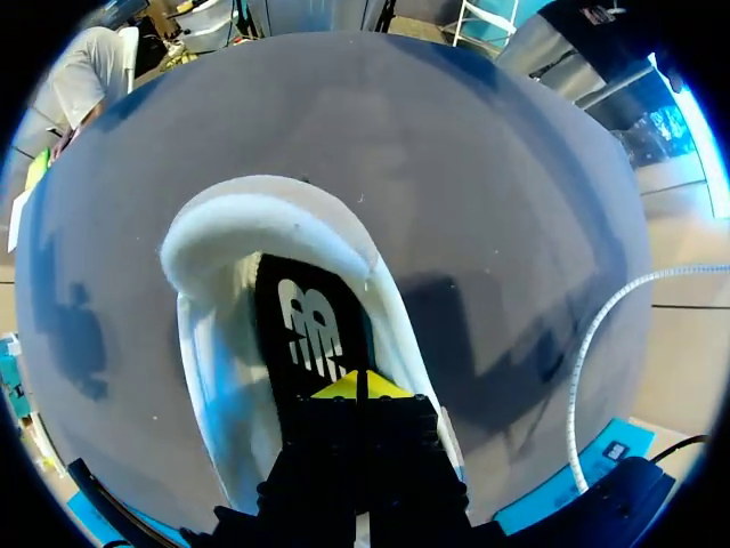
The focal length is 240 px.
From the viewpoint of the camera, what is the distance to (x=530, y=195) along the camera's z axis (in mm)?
188

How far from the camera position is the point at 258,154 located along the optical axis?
154 mm

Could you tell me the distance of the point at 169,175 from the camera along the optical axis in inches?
5.59

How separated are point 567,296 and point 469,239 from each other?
14.8cm

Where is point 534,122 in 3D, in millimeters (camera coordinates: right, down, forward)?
(216, -198, 197)

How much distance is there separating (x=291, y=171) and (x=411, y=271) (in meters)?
0.112

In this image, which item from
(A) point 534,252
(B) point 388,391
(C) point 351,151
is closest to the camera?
(B) point 388,391

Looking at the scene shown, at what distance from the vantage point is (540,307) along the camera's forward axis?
0.605 feet

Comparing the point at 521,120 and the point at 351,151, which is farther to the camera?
the point at 521,120

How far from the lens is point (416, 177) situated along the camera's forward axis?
17.0cm

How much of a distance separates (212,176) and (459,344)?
231 millimetres

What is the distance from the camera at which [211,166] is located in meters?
0.148

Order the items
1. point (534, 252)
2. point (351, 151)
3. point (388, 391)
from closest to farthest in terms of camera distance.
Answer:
point (388, 391) → point (351, 151) → point (534, 252)

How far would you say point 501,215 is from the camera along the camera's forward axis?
180 millimetres

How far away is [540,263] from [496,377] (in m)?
0.114

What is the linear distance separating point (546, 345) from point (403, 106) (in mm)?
266

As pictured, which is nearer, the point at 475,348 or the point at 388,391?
the point at 388,391

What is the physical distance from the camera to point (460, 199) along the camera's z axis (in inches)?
6.88

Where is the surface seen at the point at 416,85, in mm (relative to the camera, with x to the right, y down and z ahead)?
(52, -190, 175)

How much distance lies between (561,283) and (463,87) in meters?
0.235

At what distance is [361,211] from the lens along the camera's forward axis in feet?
0.536

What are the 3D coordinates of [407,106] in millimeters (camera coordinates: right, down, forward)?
(39, -153, 172)
